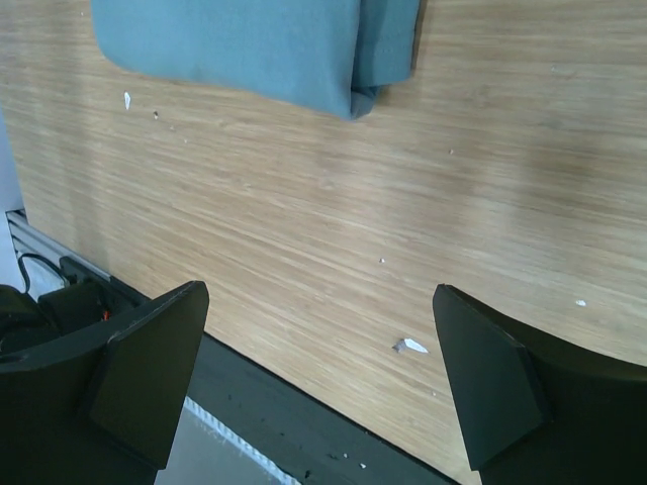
<question>Distance, please: fingertips to the cloth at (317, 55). (in m) Tell me briefly.</question>
<answer>About 0.117 metres from the cloth.</answer>
